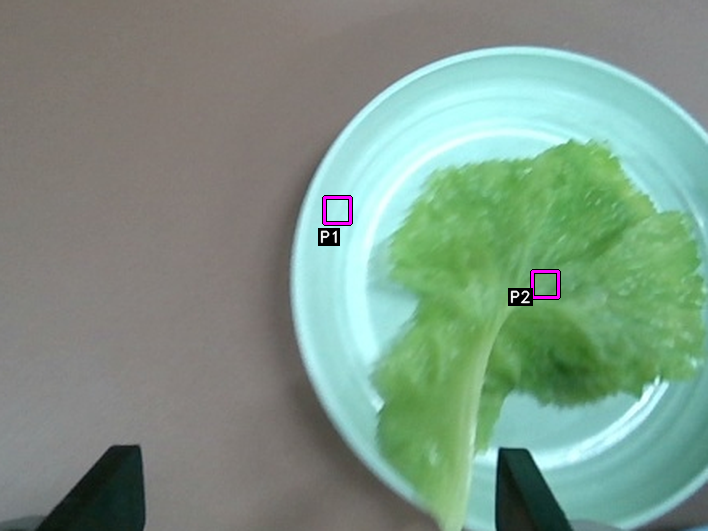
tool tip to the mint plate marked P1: 118 mm.
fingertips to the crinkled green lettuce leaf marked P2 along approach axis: 86 mm.
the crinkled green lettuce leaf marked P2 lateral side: Right.
